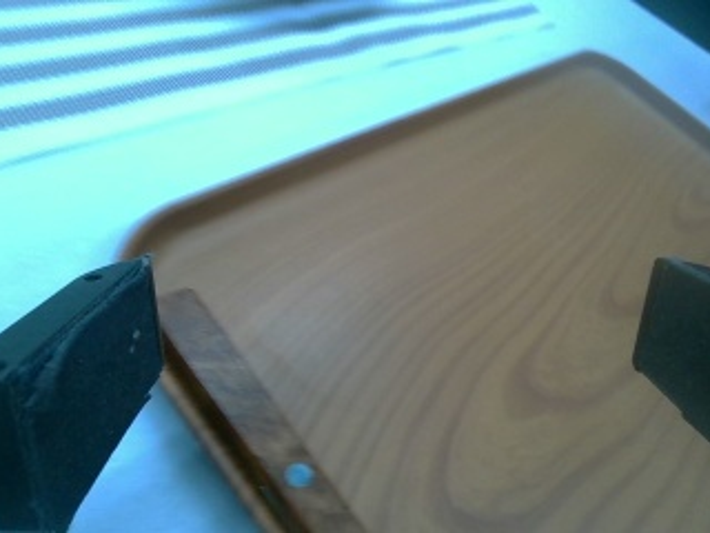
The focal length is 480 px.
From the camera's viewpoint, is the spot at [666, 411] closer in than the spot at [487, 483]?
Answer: no
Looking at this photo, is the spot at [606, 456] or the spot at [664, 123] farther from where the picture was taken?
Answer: spot at [664, 123]
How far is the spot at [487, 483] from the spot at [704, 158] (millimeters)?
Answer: 293
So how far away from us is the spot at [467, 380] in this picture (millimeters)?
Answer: 165
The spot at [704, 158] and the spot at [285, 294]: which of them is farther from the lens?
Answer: spot at [704, 158]
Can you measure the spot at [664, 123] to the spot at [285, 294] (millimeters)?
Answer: 312
